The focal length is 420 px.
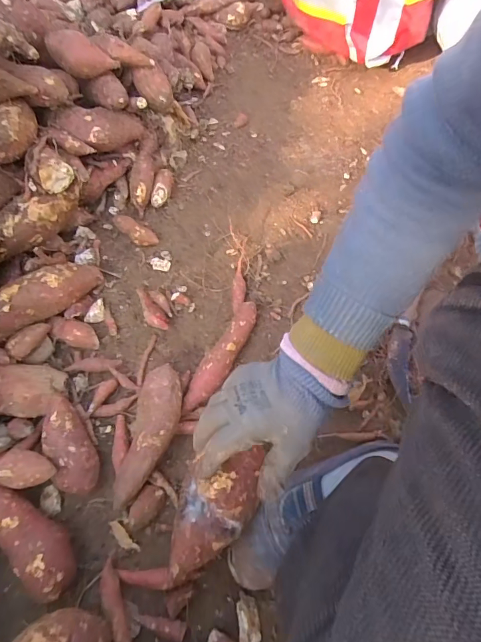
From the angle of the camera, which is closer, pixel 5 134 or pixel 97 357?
pixel 5 134

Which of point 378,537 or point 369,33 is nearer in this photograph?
point 378,537

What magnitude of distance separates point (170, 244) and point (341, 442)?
379 mm

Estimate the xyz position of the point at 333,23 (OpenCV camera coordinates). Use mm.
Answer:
(172, -550, 741)

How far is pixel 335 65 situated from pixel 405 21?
0.564ft

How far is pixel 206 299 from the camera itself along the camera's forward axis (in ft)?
2.077

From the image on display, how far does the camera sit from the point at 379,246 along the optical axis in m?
0.336

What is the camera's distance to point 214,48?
0.825 meters

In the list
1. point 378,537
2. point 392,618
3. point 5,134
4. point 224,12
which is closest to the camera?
point 392,618

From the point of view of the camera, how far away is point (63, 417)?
493 millimetres

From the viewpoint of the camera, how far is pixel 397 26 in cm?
74.8

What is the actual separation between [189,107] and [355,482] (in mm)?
648

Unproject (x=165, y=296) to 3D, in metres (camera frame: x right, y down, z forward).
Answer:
(-0.112, -0.039, 0.613)

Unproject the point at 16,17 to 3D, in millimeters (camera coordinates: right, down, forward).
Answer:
(-290, -394, 489)

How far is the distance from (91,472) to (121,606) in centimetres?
13.7

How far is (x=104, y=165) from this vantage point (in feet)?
2.047

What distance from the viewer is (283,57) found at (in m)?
0.878

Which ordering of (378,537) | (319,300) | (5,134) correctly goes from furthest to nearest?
(5,134), (319,300), (378,537)

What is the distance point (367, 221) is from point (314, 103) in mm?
604

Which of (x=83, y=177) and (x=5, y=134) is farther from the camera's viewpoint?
(x=83, y=177)

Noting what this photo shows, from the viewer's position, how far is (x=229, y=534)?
0.449 m

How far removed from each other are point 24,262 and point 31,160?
0.467ft

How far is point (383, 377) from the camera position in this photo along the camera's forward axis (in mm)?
602
